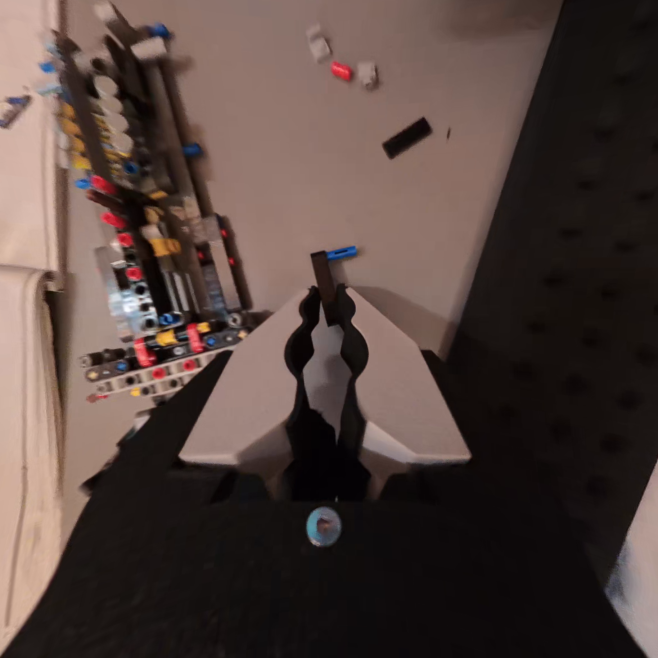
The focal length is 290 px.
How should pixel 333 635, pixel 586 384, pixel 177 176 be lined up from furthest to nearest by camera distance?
pixel 177 176 → pixel 586 384 → pixel 333 635

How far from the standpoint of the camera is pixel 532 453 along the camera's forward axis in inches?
5.34

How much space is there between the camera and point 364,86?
0.148 metres

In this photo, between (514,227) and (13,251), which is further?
(13,251)

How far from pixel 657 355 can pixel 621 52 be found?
0.420 feet

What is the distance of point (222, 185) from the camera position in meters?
0.161

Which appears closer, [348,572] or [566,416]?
[348,572]

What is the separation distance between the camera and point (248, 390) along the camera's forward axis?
81 mm

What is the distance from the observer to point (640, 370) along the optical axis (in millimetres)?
128

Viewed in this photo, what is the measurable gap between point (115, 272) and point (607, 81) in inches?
9.82

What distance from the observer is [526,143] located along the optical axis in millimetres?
136

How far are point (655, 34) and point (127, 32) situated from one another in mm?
241

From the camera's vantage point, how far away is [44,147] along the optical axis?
16.5 cm

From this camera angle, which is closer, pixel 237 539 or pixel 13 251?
pixel 237 539

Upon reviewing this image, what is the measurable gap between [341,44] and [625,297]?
0.599ft

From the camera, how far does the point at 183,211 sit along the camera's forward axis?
0.157m

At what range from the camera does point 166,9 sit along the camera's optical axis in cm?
15.5

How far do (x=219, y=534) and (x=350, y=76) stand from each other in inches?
7.71

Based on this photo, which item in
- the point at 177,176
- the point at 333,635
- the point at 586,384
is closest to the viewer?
the point at 333,635

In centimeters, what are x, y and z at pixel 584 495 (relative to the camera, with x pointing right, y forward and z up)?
(11.7, 13.5, -7.6)

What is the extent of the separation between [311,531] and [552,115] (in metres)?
0.184

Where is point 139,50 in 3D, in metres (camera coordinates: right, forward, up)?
(-0.096, 0.143, 0.140)

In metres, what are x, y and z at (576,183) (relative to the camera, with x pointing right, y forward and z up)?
(0.107, 0.125, 0.063)
